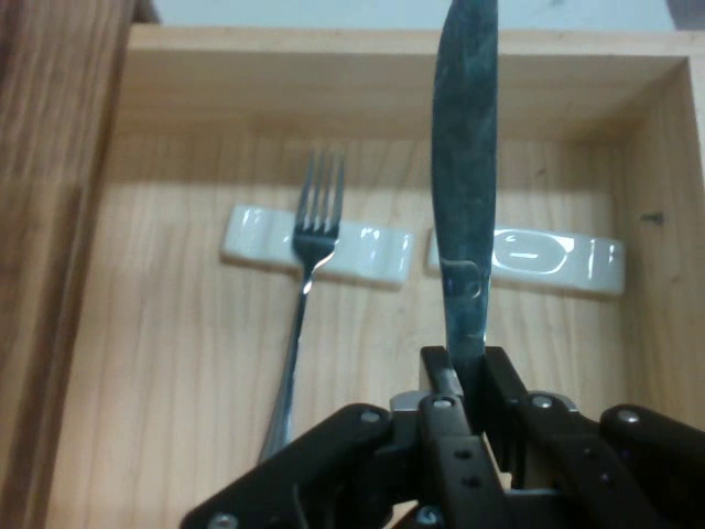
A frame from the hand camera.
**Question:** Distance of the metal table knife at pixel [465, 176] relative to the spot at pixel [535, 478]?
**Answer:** 0.074 m

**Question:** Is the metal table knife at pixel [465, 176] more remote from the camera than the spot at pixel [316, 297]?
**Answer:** nope

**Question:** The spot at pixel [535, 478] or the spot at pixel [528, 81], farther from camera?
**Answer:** the spot at pixel [528, 81]

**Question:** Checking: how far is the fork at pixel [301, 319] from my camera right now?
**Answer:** 0.408 m

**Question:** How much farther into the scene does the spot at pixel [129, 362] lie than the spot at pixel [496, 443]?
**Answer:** 0.251 m

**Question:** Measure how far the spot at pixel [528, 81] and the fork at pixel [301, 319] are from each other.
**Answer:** 0.194 m

